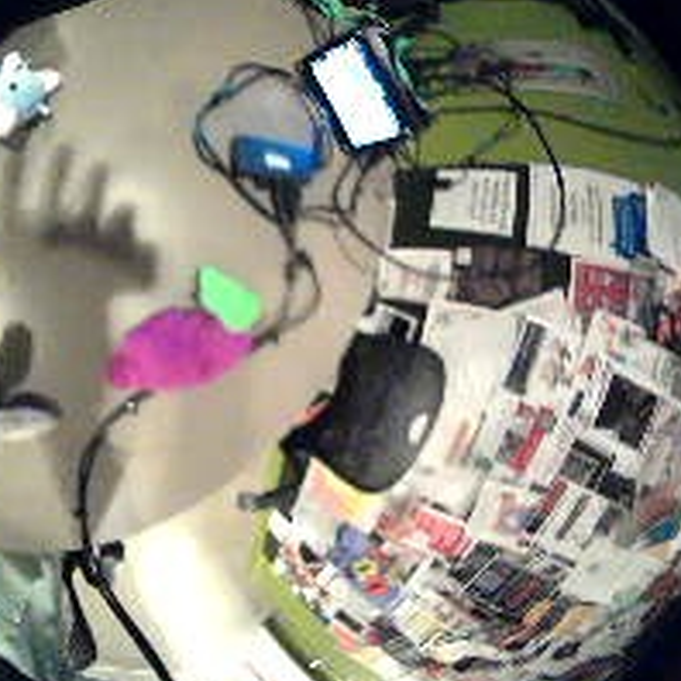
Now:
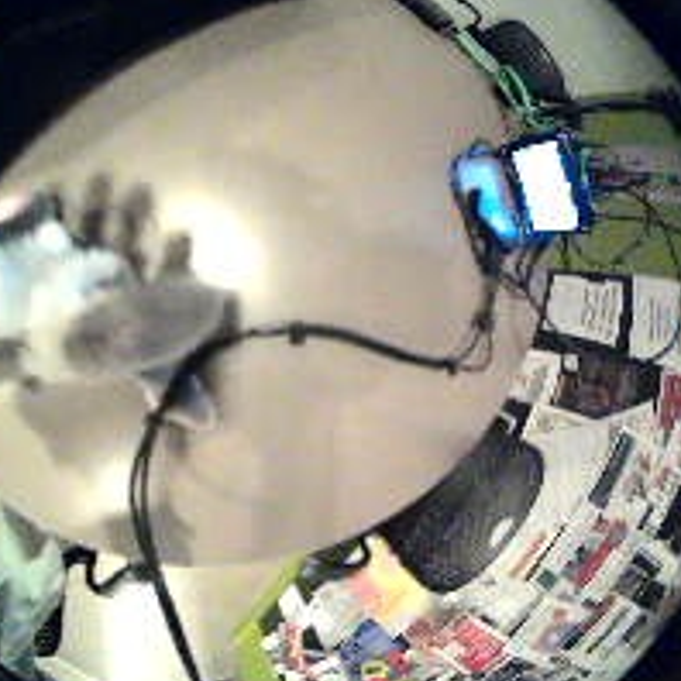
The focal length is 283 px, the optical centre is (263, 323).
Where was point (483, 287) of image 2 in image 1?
[280, 235]
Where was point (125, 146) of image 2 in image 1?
out of view
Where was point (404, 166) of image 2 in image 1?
[120, 159]
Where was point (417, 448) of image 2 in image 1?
[242, 413]
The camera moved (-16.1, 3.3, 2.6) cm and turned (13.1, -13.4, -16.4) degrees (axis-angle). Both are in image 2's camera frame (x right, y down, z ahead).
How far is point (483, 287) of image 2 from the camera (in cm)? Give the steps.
Match in image 1: (280, 235)
Lens distortion: too large to triangulate
Depth by eye: about 26.0 cm
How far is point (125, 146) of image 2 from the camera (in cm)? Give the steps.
Match in image 1: out of view, so can't triangulate
Depth by eye: about 14.9 cm
